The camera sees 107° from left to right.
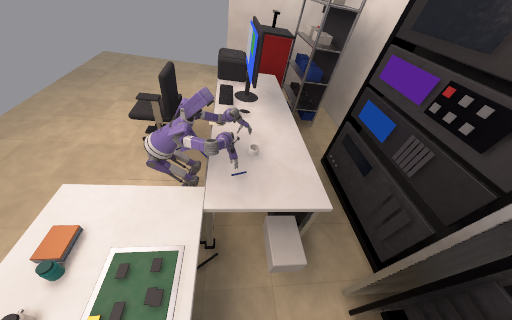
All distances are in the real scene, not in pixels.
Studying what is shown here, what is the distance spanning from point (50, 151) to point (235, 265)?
2.69m

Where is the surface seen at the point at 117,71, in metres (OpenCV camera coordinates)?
(-3.062, -1.956, 4.188)

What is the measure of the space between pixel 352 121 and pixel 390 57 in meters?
0.84

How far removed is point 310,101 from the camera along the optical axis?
12.457 ft

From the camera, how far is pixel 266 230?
5.466 feet

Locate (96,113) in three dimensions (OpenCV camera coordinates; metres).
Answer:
(-2.567, -0.748, 3.049)

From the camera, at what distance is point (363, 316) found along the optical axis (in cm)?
166.4

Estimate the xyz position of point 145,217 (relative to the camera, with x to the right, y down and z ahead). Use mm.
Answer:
(-719, 374, 1233)

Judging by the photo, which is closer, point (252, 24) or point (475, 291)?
point (475, 291)

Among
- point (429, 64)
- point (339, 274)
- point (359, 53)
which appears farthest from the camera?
point (359, 53)

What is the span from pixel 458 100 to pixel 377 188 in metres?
0.94

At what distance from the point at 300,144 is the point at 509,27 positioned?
1.49 metres

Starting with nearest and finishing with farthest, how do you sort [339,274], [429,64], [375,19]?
[429,64], [339,274], [375,19]

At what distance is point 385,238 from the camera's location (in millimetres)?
1774

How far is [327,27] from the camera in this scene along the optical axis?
337.9cm

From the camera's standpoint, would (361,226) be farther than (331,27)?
No

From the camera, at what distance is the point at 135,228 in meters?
1.18

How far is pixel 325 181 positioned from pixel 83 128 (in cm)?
361.8

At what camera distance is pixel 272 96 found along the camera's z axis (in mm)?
2835

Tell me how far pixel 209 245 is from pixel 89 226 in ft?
3.24

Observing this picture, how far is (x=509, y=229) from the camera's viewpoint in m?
0.85

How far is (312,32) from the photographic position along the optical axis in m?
3.26

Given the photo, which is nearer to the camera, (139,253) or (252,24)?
(139,253)
